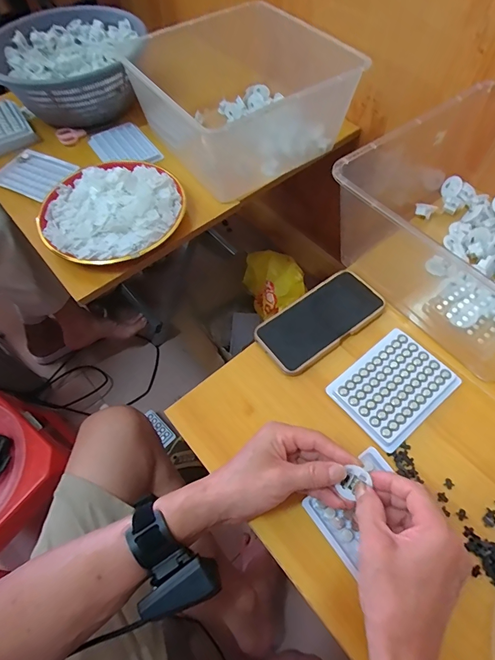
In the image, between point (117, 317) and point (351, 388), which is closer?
point (351, 388)

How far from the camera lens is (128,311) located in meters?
1.046

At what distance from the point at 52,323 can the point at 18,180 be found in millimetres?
366

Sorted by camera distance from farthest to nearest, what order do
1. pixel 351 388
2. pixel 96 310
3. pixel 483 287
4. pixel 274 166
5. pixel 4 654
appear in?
pixel 96 310
pixel 274 166
pixel 483 287
pixel 351 388
pixel 4 654

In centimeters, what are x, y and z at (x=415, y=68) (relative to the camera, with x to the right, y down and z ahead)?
(24.0, -37.2, 54.5)

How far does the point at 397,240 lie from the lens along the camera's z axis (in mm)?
543

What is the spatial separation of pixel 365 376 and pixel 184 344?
66.6cm

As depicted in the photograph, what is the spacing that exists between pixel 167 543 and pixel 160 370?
0.718 metres

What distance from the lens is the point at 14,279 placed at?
63.8 cm

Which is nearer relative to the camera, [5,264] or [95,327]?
[5,264]

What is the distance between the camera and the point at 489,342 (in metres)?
0.445

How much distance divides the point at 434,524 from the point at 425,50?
585 mm

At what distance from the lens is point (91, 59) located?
604 mm

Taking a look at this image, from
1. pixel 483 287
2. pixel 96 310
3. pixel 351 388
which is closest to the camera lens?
pixel 351 388

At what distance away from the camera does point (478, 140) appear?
1.744ft

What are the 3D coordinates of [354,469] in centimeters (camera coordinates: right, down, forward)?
(9.7, 12.6, 34.7)

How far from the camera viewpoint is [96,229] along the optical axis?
1.718 ft

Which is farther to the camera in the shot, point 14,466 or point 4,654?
point 14,466

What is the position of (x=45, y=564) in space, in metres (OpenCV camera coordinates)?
(-0.169, 0.196, 0.320)

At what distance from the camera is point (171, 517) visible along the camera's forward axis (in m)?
0.334

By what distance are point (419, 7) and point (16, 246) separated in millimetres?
657

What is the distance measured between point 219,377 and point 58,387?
624mm

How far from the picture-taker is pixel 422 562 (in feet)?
0.879
